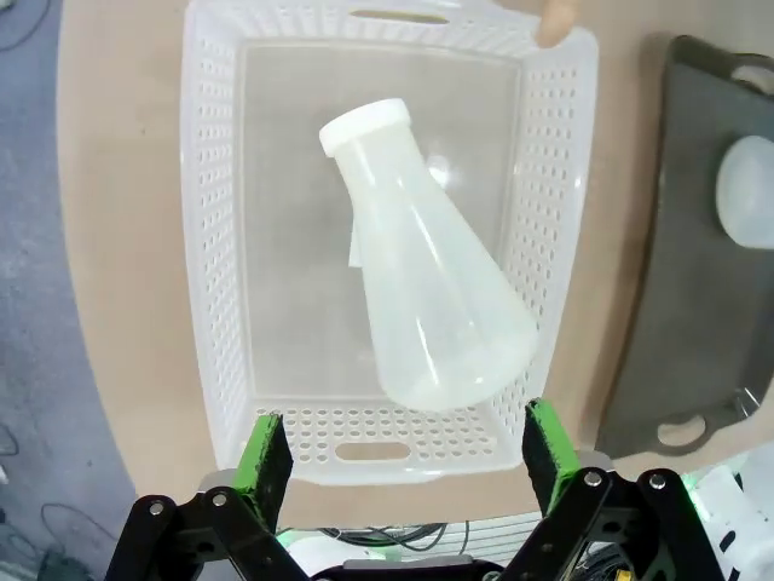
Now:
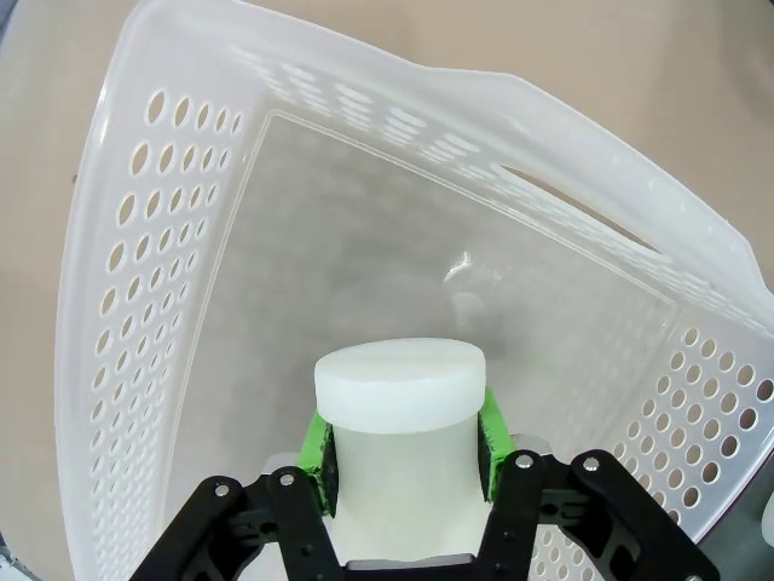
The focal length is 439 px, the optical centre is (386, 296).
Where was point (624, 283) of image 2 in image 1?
[472, 61]
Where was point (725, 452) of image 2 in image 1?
[565, 114]
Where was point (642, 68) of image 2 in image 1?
out of view
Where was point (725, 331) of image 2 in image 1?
[542, 58]
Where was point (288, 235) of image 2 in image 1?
[273, 104]
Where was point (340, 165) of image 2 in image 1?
[286, 59]
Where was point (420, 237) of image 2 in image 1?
[342, 78]
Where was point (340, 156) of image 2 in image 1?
[285, 54]
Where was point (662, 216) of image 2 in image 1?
out of view
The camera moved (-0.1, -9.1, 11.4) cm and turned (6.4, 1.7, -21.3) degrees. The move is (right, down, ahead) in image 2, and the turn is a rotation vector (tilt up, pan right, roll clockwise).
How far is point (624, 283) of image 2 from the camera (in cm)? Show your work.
Match in image 1: (472, 61)
Lens distortion: too large to triangulate
Estimated depth ~ 16.1 cm
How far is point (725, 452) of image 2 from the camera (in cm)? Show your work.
Match in image 1: (565, 114)
Lens distortion: too large to triangulate
Estimated depth ~ 11.7 cm
